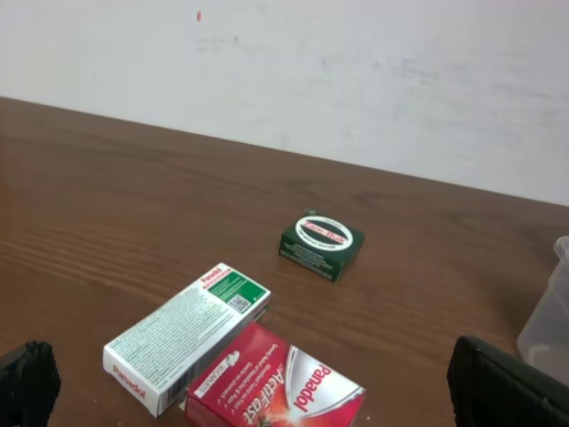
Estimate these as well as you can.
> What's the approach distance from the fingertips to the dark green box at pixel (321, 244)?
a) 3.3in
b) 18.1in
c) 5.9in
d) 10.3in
d) 10.3in
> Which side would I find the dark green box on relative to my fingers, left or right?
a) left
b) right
b) right
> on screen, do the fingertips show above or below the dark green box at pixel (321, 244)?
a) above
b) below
b) below
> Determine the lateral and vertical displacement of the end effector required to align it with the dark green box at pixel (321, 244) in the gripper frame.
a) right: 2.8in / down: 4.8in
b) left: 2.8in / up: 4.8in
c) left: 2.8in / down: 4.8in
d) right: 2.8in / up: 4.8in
a) right: 2.8in / down: 4.8in
